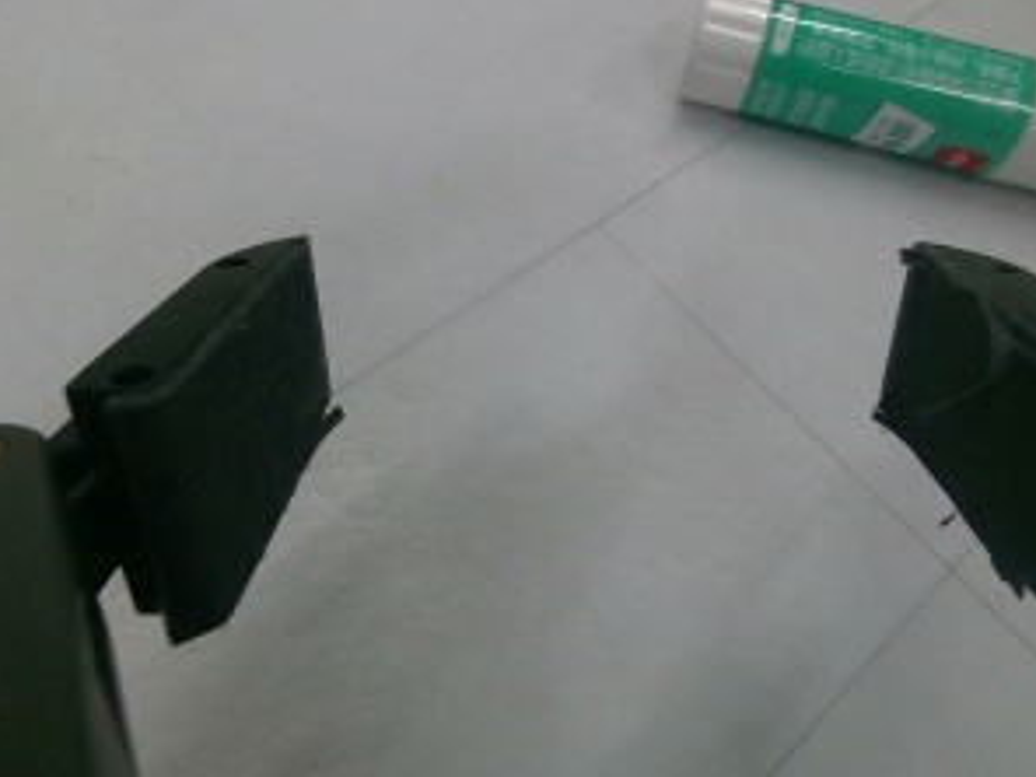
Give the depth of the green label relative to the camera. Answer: From the lens, the green label is about 15.5 centimetres away.
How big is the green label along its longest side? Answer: Along its longest axis, the green label measures 5.5 centimetres.
